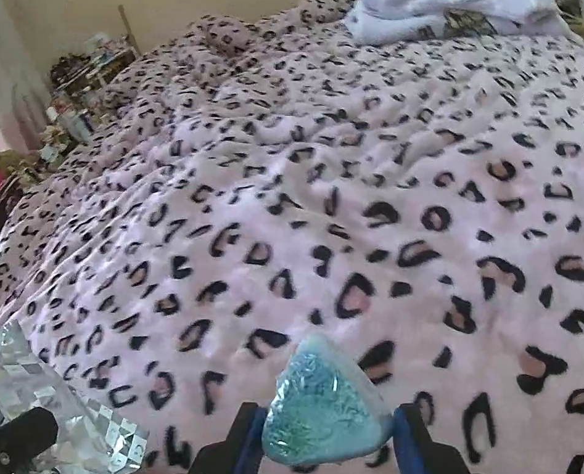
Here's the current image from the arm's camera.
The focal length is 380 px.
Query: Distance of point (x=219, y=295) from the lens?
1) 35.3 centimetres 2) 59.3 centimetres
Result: 1
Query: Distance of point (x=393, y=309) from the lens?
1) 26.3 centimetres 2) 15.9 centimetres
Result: 1
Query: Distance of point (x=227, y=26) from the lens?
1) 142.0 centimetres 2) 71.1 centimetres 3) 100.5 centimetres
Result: 3
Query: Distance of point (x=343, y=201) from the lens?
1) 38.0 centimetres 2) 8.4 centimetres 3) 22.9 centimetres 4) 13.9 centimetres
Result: 1
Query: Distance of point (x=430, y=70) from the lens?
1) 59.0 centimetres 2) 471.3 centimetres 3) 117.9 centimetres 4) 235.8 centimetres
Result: 1
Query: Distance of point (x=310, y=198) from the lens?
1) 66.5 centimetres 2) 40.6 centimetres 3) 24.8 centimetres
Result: 2
